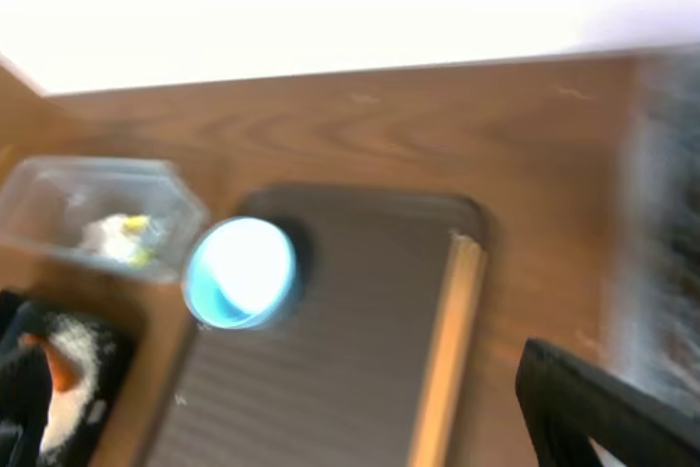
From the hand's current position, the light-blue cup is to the left.
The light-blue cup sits 512mm from the camera.
